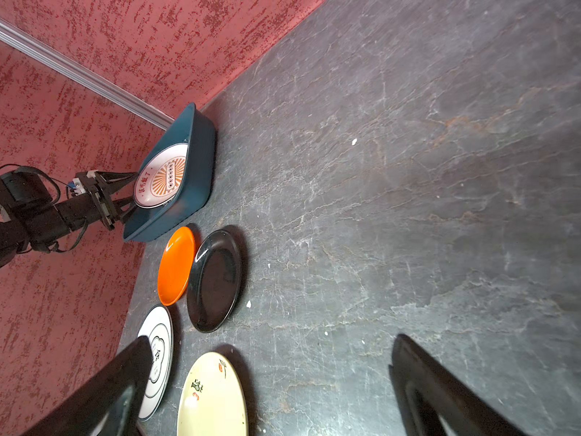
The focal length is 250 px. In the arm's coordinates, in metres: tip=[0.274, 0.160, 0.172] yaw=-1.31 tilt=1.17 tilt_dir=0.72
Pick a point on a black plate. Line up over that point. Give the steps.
Black plate: pixel (214, 286)
Going straight down, the gripper lands at: (413, 352)
Error right in the image ≈ -0.276 m
Error up in the image ≈ 0.094 m
Image right, in the arm's axes = (cos(yaw), sin(yaw)) = (cos(-1.31), sin(-1.31)) = (0.258, -0.966)
Image up, in the arm's axes = (-sin(yaw), cos(yaw)) = (0.966, 0.258)
Move = error right · image right + error up · image up = -0.276 · (0.258, -0.966) + 0.094 · (0.966, 0.258) = (0.020, 0.291) m
Target = tip + move = (0.274, 0.160) + (0.020, 0.291) = (0.294, 0.451) m
Distance to move = √(0.020² + 0.291²) = 0.292 m
Lined up already (within 0.02 m)? 0.292 ≥ 0.02, so no
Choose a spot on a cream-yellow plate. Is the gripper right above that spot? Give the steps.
Cream-yellow plate: pixel (212, 414)
Going straight down, the gripper lands at: (413, 352)
Error right in the image ≈ -0.267 m
Error up in the image ≈ -0.063 m
Image right, in the arm's axes = (cos(yaw), sin(yaw)) = (cos(-1.31), sin(-1.31)) = (0.258, -0.966)
Image up, in the arm's axes = (-sin(yaw), cos(yaw)) = (0.966, 0.258)
Move = error right · image right + error up · image up = -0.267 · (0.258, -0.966) + (-0.063) · (0.966, 0.258) = (-0.130, 0.242) m
Target = tip + move = (0.274, 0.160) + (-0.130, 0.242) = (0.144, 0.402) m
Distance to move = √((-0.130)² + 0.242²) = 0.275 m
Lined up (within 0.02 m)? 0.275 ≥ 0.02, so no
